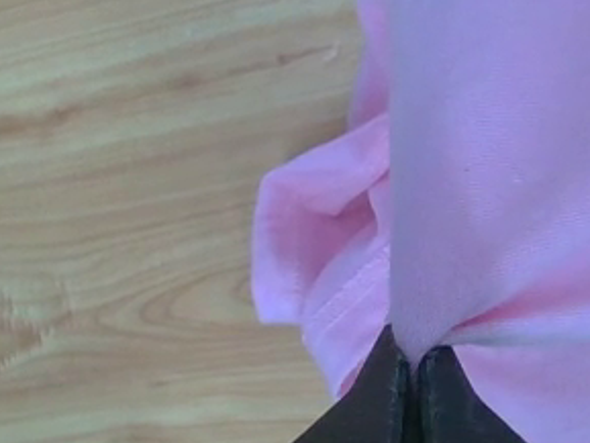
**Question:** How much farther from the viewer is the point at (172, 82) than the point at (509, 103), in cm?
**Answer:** 6.4 cm

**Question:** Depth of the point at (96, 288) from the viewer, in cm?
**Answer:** 33.7 cm

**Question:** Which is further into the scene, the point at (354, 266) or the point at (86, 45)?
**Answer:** the point at (86, 45)

